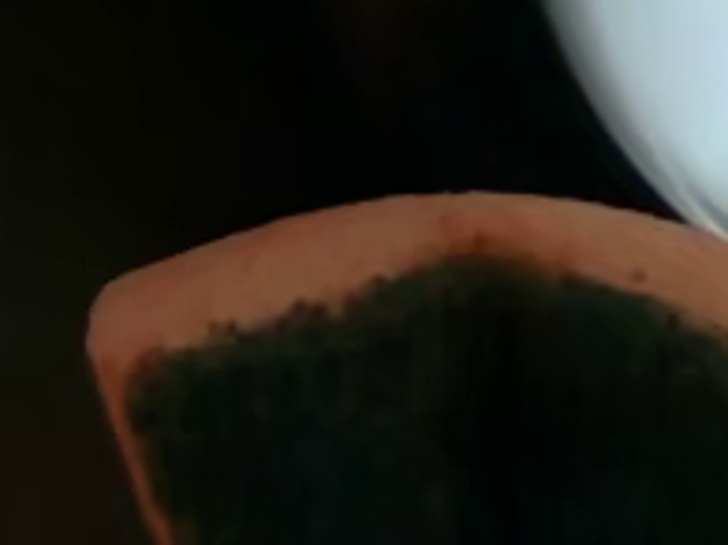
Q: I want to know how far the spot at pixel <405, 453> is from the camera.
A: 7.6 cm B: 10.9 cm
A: A
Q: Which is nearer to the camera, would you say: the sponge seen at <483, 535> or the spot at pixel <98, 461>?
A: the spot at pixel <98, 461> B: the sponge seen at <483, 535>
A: B
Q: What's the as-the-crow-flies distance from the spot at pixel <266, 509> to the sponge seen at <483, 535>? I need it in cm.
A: 1.4 cm
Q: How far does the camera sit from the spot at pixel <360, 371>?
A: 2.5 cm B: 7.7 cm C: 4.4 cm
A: B
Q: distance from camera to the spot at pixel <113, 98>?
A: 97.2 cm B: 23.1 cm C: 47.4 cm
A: B
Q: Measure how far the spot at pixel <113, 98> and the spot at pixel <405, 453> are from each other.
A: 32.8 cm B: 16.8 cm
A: B
